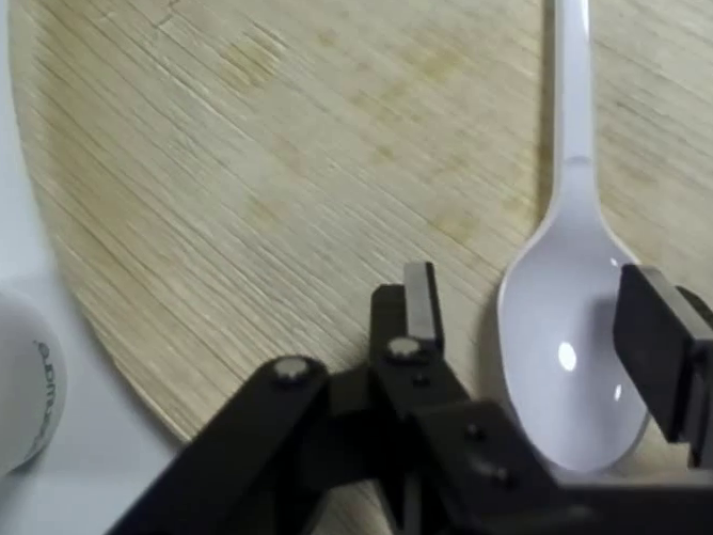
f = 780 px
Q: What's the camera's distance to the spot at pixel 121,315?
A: Close to 20.3 cm.
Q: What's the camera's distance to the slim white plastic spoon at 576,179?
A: Close to 18.5 cm.
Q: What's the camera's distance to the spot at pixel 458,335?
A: Close to 19.6 cm.
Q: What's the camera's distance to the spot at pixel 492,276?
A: Close to 19.4 cm.
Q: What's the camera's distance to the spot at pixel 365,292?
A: Close to 20.0 cm.
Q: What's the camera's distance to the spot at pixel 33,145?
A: Close to 18.9 cm.
